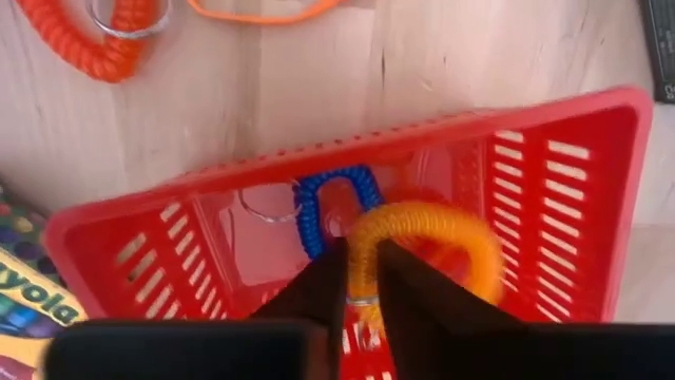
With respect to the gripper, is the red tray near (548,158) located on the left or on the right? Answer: right
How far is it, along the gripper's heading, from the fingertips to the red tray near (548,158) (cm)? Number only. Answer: 1.7
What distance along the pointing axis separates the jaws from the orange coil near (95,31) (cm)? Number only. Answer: 2.9
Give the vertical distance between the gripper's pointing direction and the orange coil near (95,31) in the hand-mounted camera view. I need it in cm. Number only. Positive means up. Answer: 6.6
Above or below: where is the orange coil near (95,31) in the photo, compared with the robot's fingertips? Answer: above
